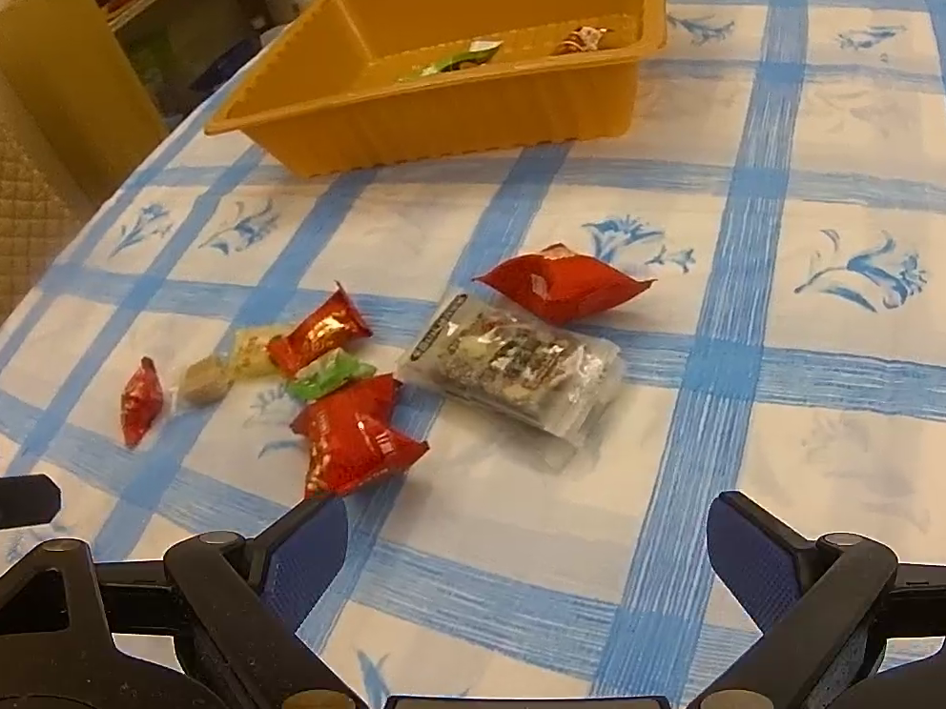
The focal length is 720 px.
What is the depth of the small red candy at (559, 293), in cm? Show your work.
Physical size ≈ 3.0 cm
Endpoints: (549, 321), (575, 253)
Size in pixels = √((575 - 549)² + (321 - 253)²) = 73 px
Distance = focal length · physical size / size in pixels = 720 · 3.0 / 73 = 29.6 cm
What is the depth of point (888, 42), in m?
0.393
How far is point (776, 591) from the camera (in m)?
0.100
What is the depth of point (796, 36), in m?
0.419
